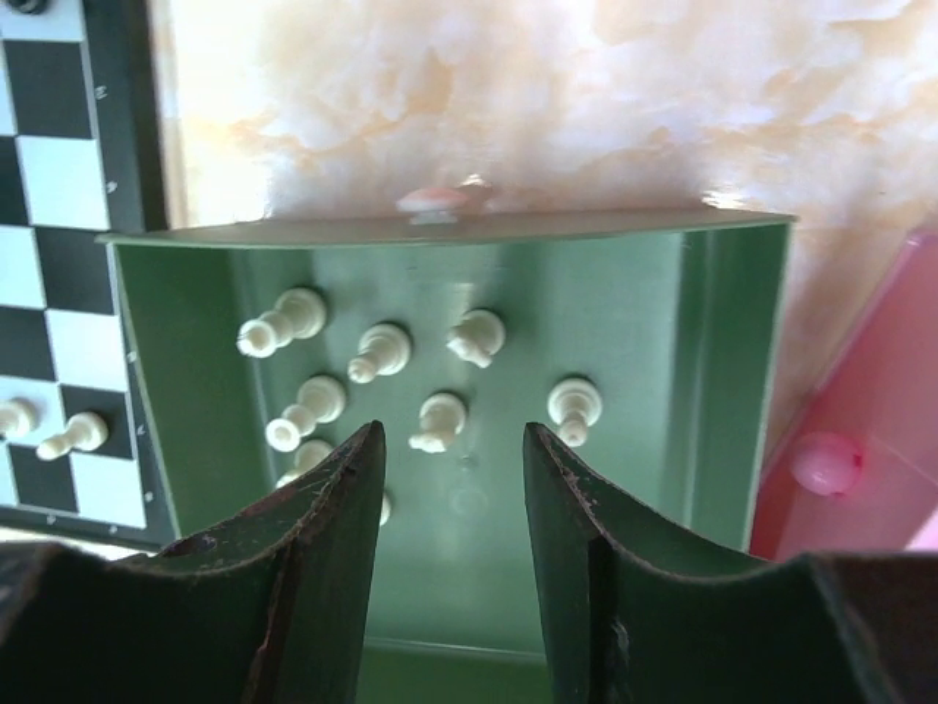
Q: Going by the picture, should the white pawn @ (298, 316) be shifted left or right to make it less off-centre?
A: right
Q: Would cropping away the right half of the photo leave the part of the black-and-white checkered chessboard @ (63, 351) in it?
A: yes
